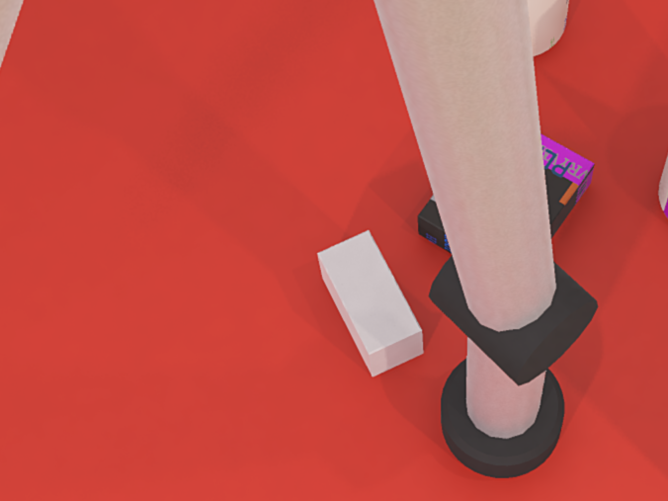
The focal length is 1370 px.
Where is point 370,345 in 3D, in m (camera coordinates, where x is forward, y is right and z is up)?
(0.808, 0.021, -0.056)

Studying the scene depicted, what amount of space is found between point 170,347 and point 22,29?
0.272 meters

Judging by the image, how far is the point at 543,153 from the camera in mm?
867

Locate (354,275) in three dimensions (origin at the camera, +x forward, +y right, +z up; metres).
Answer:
(0.828, 0.012, -0.015)

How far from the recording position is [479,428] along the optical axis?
2.576 feet

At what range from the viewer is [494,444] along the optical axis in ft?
2.570

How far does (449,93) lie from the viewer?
1.304 feet

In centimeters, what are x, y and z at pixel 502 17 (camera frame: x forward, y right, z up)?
(36.7, 4.5, 6.2)

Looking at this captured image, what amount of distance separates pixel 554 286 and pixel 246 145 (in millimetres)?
346

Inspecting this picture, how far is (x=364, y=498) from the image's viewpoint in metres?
0.812

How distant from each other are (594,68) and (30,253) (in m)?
0.395

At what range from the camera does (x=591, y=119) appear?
2.974 ft

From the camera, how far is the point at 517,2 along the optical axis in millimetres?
370

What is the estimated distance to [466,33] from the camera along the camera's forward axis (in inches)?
14.34

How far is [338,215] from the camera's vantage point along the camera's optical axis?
89.1 cm

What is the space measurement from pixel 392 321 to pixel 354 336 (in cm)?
3.7
